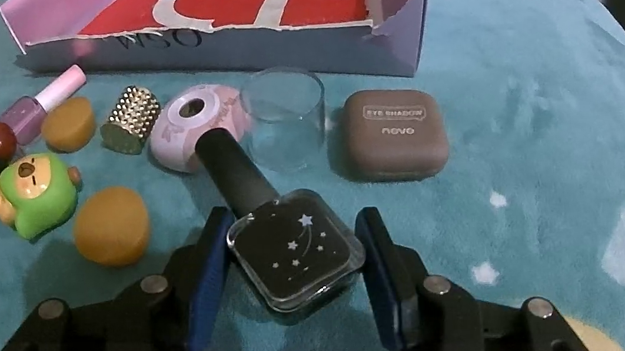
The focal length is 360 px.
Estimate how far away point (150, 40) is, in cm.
20.6
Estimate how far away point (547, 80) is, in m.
0.201
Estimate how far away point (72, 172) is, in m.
0.161
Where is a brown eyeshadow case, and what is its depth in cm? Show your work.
Pixel: (389, 141)
Edges: (340, 137), (446, 133)
Size in pixels = sqrt((446 - 340)^2 + (137 - 133)^2) = 106 px
Physical size: about 4.9 cm
Depth = focal length * physical size / size in pixels = 360 * 4.9 / 106 = 16.6 cm
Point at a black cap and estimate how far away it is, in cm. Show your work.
Pixel: (233, 167)
Edges: (215, 183), (251, 158)
Size in pixels = sqrt((251 - 215)^2 + (183 - 158)^2) = 44 px
Physical size: about 1.6 cm
Depth = focal length * physical size / size in pixels = 360 * 1.6 / 44 = 13.1 cm
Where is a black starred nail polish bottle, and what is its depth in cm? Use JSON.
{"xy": [295, 250], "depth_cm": 9.9}
